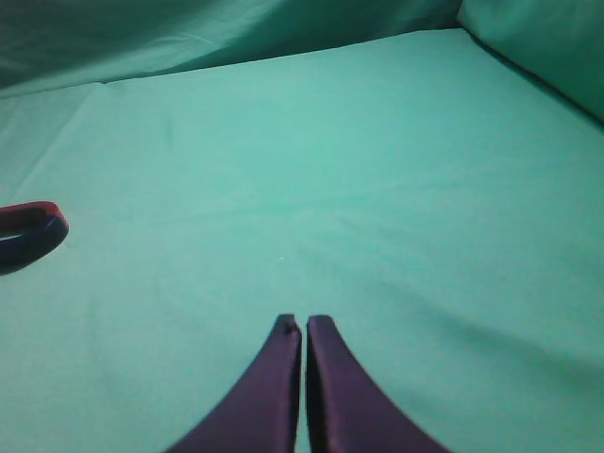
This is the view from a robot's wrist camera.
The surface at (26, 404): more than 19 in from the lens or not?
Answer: No.
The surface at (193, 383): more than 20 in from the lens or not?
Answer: No.
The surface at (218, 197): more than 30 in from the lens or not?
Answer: No.
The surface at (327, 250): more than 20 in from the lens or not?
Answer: No.
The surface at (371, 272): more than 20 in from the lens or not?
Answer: No.
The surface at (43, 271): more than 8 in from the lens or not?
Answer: Yes.
